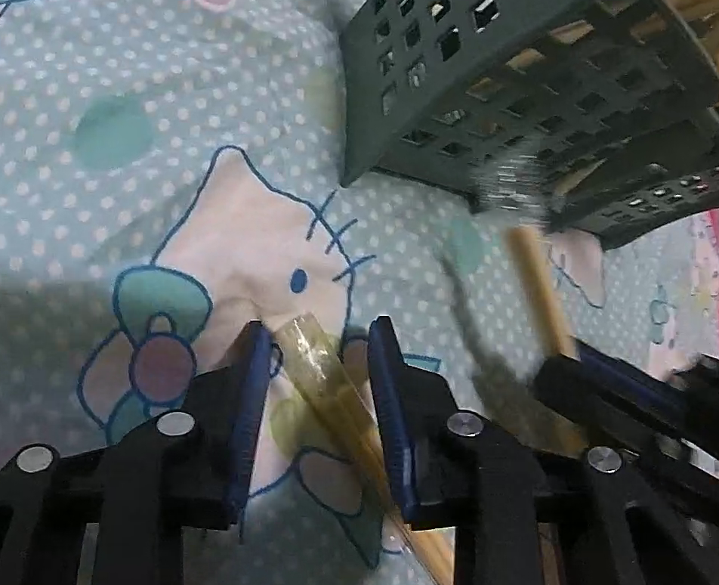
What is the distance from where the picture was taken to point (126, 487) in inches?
2.54

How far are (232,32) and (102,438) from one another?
4.89 inches

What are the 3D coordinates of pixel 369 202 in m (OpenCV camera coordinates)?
(0.003, -0.028, 0.145)

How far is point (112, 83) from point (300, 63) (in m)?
0.06

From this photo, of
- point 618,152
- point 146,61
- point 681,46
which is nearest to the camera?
point 681,46

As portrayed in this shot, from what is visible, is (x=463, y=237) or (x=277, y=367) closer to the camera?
(x=277, y=367)

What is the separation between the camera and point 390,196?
0.494 ft

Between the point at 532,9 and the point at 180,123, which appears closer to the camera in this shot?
the point at 532,9

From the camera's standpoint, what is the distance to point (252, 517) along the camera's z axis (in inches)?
4.22

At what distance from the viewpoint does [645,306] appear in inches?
9.82

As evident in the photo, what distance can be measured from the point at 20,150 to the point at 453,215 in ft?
0.46

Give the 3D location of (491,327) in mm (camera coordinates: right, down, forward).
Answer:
(48, 13, 165)

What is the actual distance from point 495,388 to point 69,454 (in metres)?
0.14

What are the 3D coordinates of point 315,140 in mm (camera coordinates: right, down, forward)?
(-13, -46, 138)

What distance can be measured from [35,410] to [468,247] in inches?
5.72

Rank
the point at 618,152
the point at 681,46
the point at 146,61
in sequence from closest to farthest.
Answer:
the point at 681,46
the point at 146,61
the point at 618,152

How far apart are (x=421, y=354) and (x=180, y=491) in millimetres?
93

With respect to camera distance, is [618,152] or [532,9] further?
[618,152]

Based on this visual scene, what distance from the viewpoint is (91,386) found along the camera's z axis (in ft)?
0.30

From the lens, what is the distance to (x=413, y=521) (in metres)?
0.07

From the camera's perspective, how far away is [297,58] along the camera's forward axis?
0.14 m

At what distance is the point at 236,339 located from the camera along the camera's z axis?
11.3cm

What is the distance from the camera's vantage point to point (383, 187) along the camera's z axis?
15.0 cm
